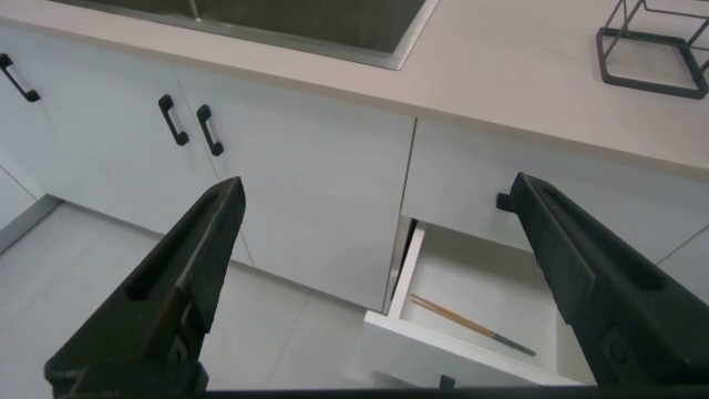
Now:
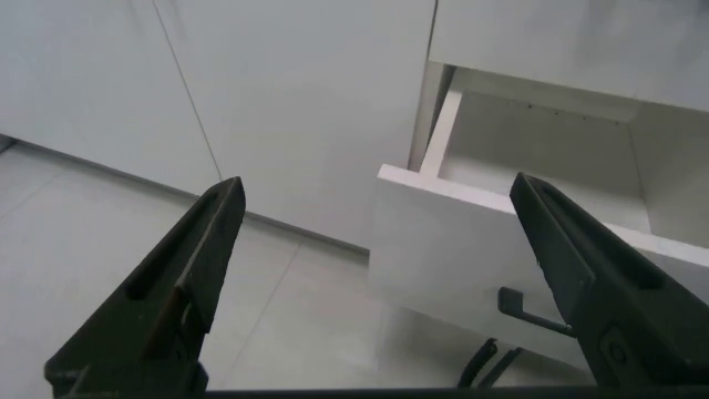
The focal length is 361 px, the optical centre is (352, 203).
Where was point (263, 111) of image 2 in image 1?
[284, 223]
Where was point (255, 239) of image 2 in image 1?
[272, 290]
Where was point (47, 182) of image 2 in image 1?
[95, 238]
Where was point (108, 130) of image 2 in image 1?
[155, 213]
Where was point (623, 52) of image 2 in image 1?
[518, 231]
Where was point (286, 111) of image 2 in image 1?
[302, 226]
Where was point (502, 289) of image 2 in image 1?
[442, 376]
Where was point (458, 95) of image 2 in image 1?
[421, 233]
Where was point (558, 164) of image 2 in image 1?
[499, 256]
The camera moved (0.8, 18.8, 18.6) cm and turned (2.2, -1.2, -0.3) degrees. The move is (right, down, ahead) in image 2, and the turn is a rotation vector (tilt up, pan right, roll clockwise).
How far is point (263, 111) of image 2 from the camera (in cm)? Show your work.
Match in image 1: (284, 223)
Lens distortion: small
Without the rotation = (284, 223) rotated by (-2.2, 1.2, 0.3) degrees = (291, 237)
Shift in y = 237 - 111 = 126 px
Pixels from centre = 237 - 203 = 34 px
Depth = (focal length * move down - pixels from centre * move ahead) / shift = (361 * 18.8 - 34 * 18.6) / 126 = (6786.8 - 632.4) / 126 = 6154.4 / 126 = 48.8 cm
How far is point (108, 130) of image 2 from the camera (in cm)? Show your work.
Match in image 1: (155, 213)
Lens distortion: small
Without the rotation = (155, 213) rotated by (-2.2, 1.2, 0.3) degrees = (164, 226)
Shift in y = 226 - 130 = 96 px
Pixels from centre = 226 - 203 = 23 px
Depth = (focal length * move down - pixels from centre * move ahead) / shift = (361 * 18.8 - 23 * 18.6) / 96 = (6786.8 - 427.8) / 96 = 6359 / 96 = 66.2 cm
